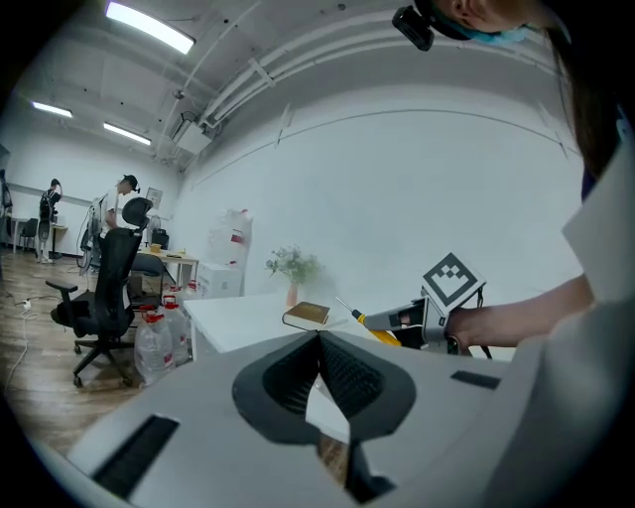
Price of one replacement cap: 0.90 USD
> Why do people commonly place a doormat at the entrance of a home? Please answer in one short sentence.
People place a doormat at the entrance so that dirt and moisture can be wiped from shoes.
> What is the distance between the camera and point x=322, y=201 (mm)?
932 millimetres
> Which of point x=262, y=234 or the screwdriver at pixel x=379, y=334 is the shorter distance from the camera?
The screwdriver at pixel x=379, y=334
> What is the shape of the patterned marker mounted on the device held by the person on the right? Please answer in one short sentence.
The patterned marker is square.
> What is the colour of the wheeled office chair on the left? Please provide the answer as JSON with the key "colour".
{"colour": "black"}
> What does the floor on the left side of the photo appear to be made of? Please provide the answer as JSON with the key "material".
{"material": "wood"}
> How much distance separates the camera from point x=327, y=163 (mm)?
946 millimetres
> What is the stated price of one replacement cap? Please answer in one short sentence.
The stated price of one replacement cap is 0.90 USD.
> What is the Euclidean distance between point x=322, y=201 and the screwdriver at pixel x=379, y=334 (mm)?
852 millimetres
